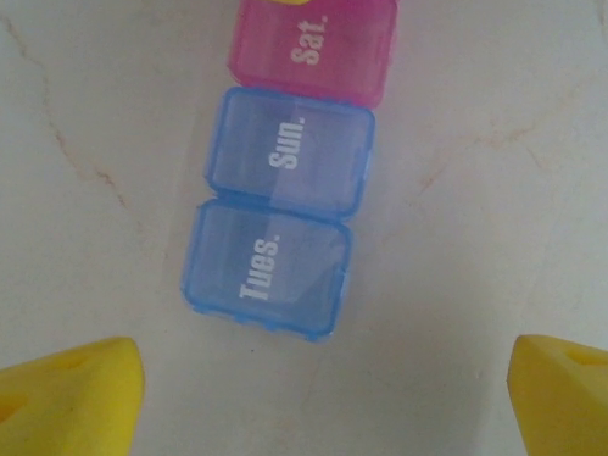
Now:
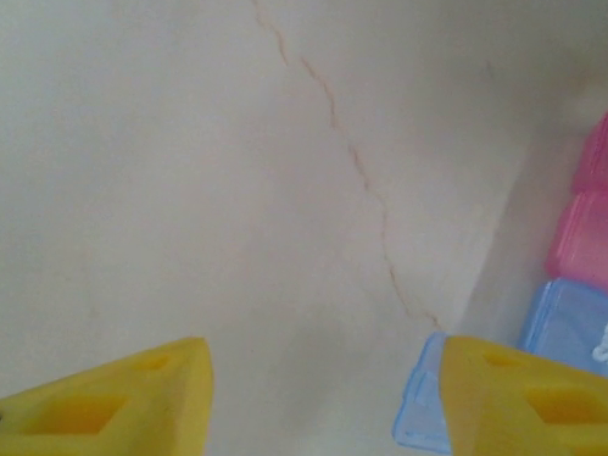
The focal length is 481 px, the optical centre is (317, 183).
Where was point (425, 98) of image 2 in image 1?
out of view
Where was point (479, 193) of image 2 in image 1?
[134, 30]
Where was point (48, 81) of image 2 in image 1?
out of view
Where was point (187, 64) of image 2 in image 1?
out of view
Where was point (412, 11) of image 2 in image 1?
out of view
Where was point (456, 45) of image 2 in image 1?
out of view
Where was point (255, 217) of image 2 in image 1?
out of view
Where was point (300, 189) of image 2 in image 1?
out of view
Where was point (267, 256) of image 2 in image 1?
out of view
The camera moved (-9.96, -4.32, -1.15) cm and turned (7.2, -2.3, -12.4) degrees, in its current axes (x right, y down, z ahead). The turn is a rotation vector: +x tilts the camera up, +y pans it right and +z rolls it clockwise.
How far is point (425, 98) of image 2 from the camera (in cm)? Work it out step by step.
In image 1: out of view, so can't triangulate
Depth ~ 18.2 cm
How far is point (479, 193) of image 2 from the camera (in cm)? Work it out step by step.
In image 1: (134, 30)
Lens distortion: small
Without the rotation = (134, 30) rotated by (-7.2, 2.3, 12.4) degrees = (190, 64)
Disparity in x = 190 - 479 = -289 px
Pixels from centre = 190 - 317 = -127 px
Depth = (focal length * move right - pixels from centre * move ahead) / disparity = (481 * (-9.96) - (-127) * (-1.15)) / (-289) = (-4790.76 - 146.05) / (-289) = -4936.81 / (-289) = 17.1 cm
